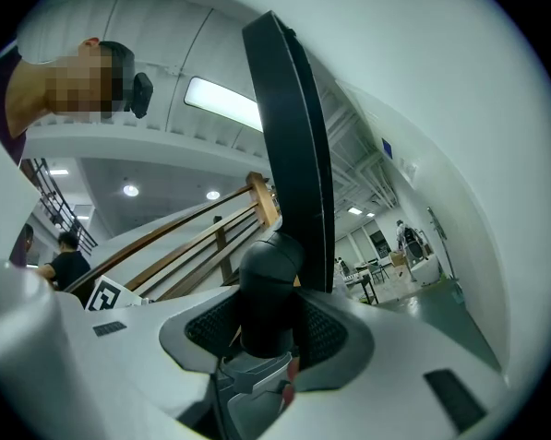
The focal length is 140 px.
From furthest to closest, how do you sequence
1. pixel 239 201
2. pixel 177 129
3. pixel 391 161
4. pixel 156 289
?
pixel 239 201 > pixel 156 289 > pixel 391 161 > pixel 177 129

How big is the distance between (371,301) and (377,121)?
3058mm

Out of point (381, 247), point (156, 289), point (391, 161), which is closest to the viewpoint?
point (391, 161)

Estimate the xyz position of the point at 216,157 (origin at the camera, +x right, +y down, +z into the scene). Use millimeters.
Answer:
(-577, -619, 1232)

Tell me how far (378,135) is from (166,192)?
3.008 meters

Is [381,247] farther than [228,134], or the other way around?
[381,247]

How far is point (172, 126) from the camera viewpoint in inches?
37.94

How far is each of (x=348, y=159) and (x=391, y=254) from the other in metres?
5.214

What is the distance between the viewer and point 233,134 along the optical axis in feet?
4.226

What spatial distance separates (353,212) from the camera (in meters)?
3.880

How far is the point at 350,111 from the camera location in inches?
46.46

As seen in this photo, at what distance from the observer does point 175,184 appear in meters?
1.975

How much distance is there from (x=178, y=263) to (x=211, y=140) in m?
1.760

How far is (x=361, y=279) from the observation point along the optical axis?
8.159ft

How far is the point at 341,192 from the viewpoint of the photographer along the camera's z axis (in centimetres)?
276.8

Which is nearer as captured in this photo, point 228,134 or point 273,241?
point 273,241

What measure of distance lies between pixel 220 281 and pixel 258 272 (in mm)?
2368

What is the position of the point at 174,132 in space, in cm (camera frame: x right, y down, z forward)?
(-96.2, -85.0, 102.2)

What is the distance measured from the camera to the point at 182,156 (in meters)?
1.076

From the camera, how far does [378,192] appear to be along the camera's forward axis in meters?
3.238

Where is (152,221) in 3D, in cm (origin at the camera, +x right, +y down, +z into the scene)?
(-203.9, 3.7, 185.1)

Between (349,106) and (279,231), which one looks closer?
(279,231)

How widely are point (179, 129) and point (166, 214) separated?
161.9 centimetres
